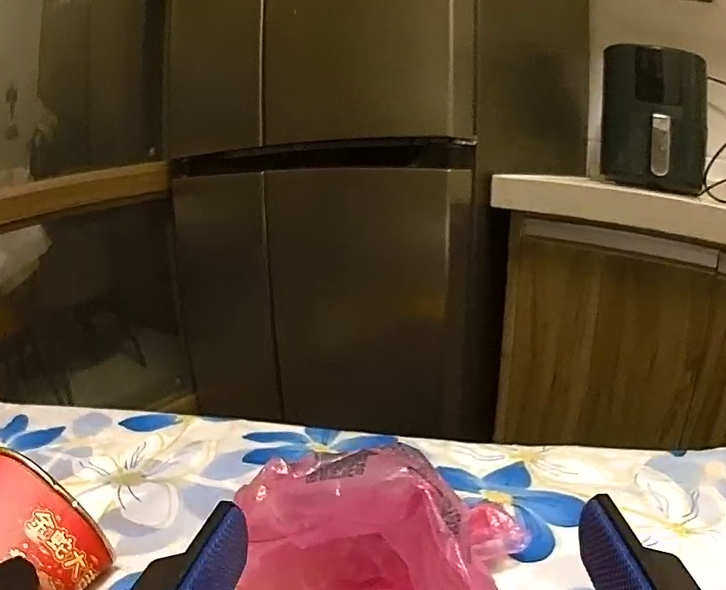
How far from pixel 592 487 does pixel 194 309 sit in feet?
3.202

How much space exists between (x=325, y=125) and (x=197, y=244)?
0.434 meters

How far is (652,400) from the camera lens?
2.089 feet

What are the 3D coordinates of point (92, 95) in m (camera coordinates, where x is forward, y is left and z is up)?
(0.983, 0.623, 0.478)

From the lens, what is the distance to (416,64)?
62.2cm

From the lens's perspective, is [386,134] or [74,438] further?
[386,134]

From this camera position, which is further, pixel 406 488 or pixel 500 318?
pixel 500 318

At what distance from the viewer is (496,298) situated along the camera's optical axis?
0.778 metres

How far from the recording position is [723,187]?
859 millimetres

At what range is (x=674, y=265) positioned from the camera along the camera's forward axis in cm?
58.7

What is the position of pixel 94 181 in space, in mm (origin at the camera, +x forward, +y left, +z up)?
(961, 576, 262)

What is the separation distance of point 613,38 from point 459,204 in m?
0.771

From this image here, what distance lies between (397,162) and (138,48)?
81.5 cm

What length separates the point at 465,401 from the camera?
2.515ft

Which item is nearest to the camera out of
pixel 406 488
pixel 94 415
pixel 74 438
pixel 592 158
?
pixel 406 488

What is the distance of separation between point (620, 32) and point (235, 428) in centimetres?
120.8

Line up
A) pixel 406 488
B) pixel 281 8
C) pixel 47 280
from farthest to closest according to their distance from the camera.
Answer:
1. pixel 47 280
2. pixel 281 8
3. pixel 406 488

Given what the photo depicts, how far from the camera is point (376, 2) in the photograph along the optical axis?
63.4 centimetres

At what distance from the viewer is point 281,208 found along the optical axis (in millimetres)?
834

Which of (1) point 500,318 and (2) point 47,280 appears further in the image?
(2) point 47,280

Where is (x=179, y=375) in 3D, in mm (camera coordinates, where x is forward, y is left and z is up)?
(1258, 484, -197)

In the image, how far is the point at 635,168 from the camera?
82.1 centimetres

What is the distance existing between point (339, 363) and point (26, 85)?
0.899 m
